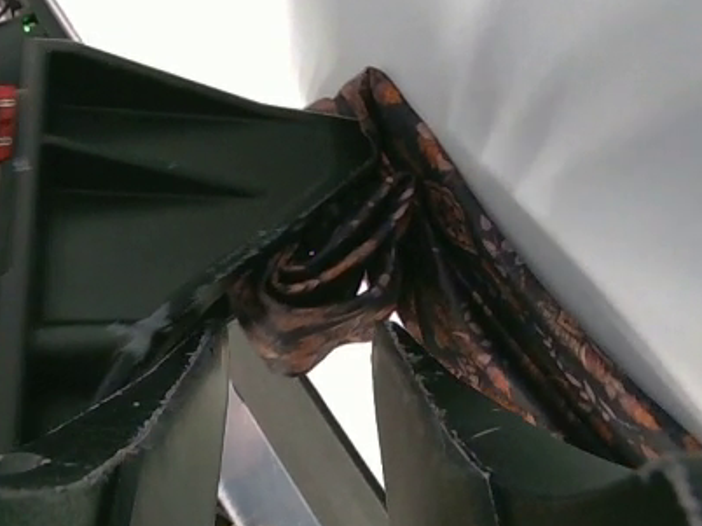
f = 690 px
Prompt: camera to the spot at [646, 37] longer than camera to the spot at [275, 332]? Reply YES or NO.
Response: NO

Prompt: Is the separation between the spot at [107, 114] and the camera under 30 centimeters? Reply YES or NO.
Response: YES

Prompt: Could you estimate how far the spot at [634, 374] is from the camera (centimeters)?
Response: 13.8

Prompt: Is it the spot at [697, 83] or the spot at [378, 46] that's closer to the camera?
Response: spot at [697, 83]

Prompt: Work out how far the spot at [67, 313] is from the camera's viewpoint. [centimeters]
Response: 12.0

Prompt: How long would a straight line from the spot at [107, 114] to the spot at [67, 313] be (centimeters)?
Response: 5.0

